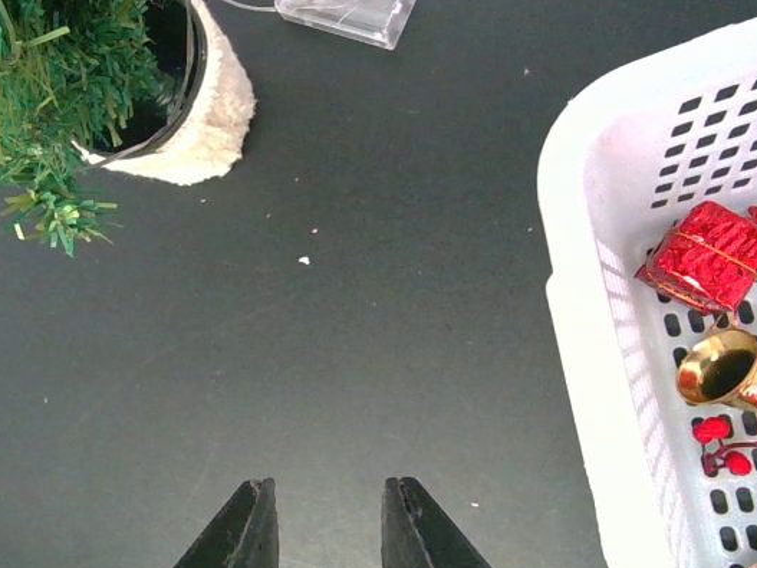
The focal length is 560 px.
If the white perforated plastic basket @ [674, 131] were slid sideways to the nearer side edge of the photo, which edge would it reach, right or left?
right

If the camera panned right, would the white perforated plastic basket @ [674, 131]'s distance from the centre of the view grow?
no

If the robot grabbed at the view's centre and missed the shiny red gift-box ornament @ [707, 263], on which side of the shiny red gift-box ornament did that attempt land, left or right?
left

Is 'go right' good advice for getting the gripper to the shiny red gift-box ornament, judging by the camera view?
yes

